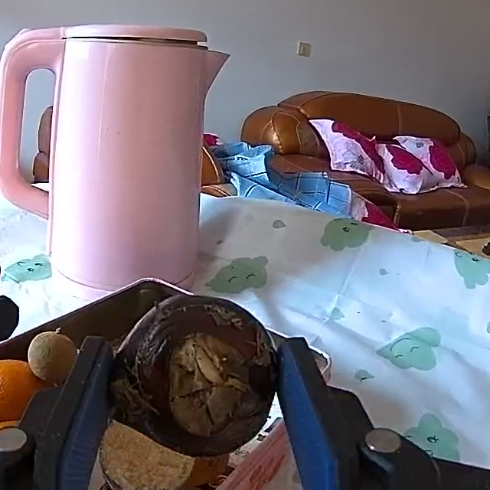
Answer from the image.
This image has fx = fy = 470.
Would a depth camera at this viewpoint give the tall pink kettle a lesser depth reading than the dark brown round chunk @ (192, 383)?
No.
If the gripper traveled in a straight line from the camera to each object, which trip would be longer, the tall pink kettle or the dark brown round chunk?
The tall pink kettle.
